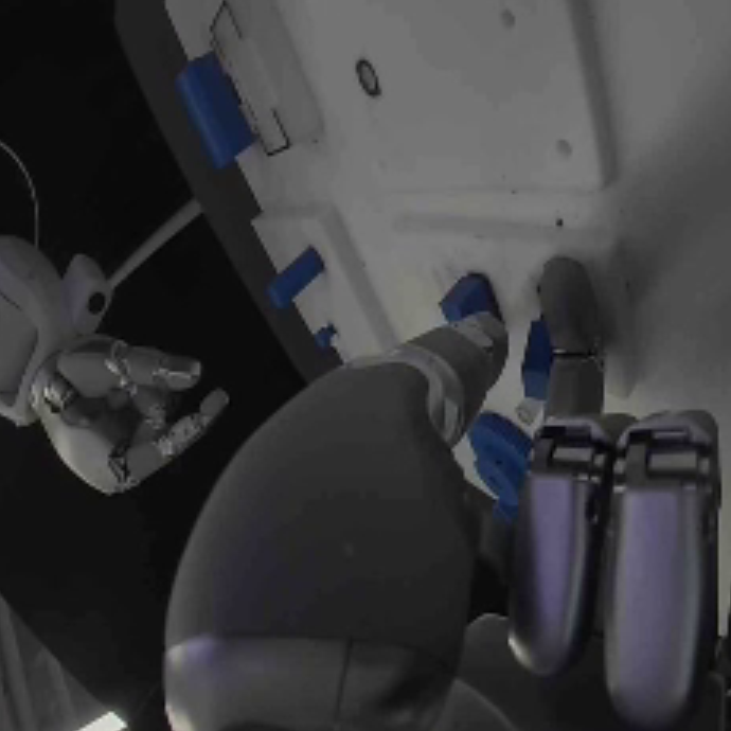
What's the range from the camera to point (316, 224)?
Options: 14 centimeters | 7 centimeters | 4 centimeters | 28 centimeters
28 centimeters
point (557, 249) vs point (220, 131), which is further away
Options: point (557, 249) | point (220, 131)
point (220, 131)
How far off is point (316, 224) from point (713, 268)?
Options: 12 centimeters | 23 centimeters | 3 centimeters | 6 centimeters
23 centimeters
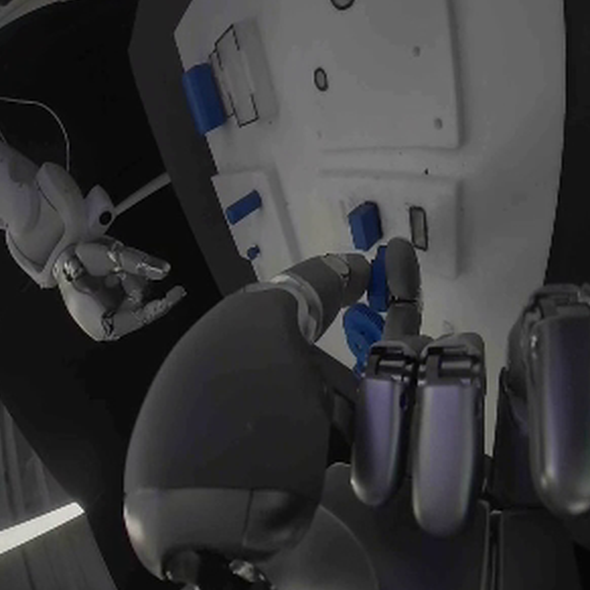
What's the range from the camera to point (321, 37)?
Options: 24 centimeters | 40 centimeters | 15 centimeters | 67 centimeters
15 centimeters
point (276, 209) vs point (473, 132), which is further away
Options: point (473, 132) | point (276, 209)
point (276, 209)
How far off is point (181, 43) from point (276, 209)?
Options: 36 centimeters | 15 centimeters | 24 centimeters | 10 centimeters
24 centimeters
